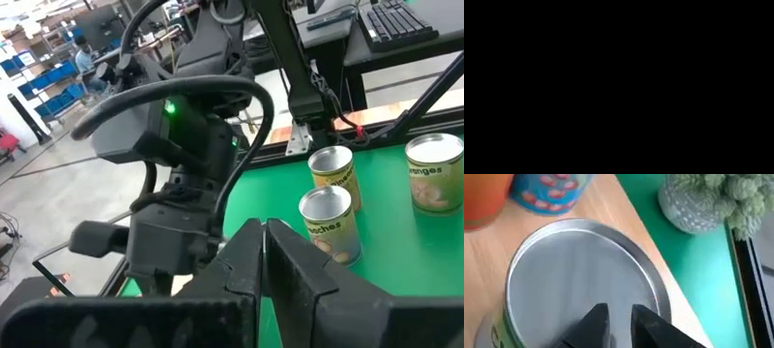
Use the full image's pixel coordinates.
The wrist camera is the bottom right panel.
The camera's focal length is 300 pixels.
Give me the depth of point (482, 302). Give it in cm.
18.3 centimeters
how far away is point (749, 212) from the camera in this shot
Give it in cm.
31.5 centimeters
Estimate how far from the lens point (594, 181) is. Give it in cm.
28.8 centimeters
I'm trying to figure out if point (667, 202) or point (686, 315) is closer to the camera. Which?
point (686, 315)
